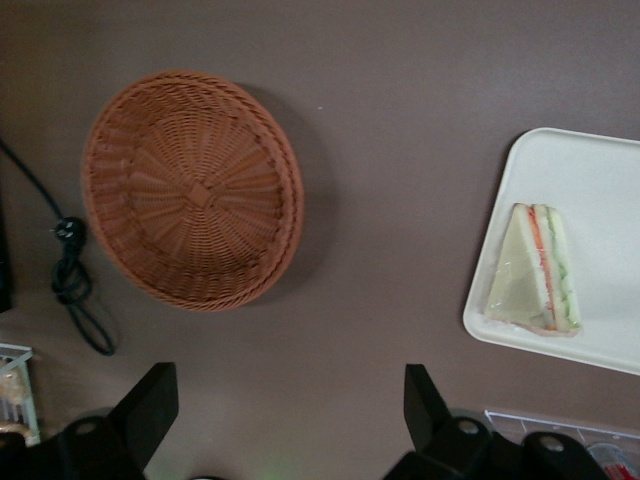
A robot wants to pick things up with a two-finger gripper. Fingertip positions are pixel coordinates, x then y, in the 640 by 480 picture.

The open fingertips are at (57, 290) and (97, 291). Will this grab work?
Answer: Yes

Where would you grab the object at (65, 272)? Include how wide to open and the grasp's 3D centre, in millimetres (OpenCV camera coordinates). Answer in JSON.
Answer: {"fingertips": [[57, 245], [92, 254]], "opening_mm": 60, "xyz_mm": [-370, 7, 576]}

